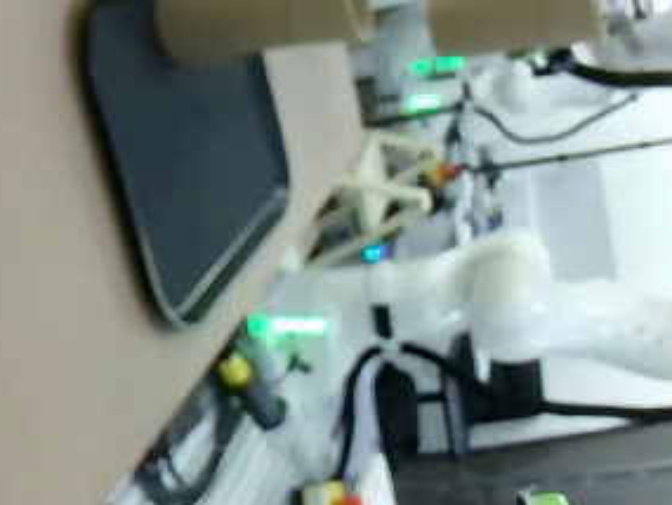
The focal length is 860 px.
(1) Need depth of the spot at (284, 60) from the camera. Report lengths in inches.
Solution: 37.6 in.
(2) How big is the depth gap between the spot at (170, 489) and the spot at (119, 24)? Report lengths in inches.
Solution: 12.1 in.
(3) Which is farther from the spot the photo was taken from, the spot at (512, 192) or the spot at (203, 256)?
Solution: The spot at (512, 192).
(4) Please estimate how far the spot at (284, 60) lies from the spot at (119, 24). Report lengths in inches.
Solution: 15.0 in.
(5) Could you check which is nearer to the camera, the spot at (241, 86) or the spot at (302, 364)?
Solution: The spot at (241, 86).
